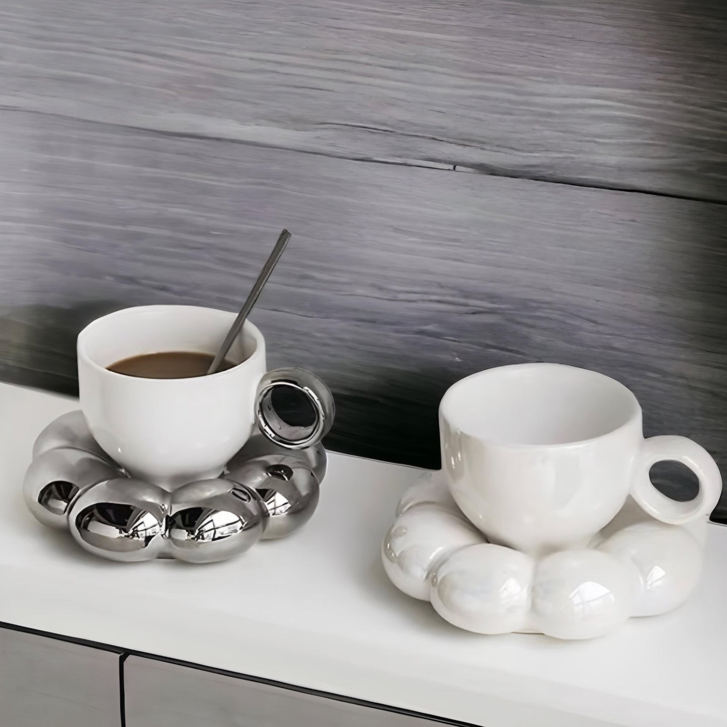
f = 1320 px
closest between the pearlescent white saucer at pixel (545, 581) and the stainless steel spoon at pixel (249, 301) = pearlescent white saucer
the mug rim at pixel (541, 366) measured length (centimeters) = 9.0
length (the silver flower-shaped saucer at pixel (165, 514)) (centimeters) = 13.5
the brown coffee liquid at pixel (167, 364) z-depth (centimeters) = 66.2
3D distance between the brown coffee liquid at pixel (167, 364) and the mug rim at pixel (541, 366) (centimeters) = 18.6
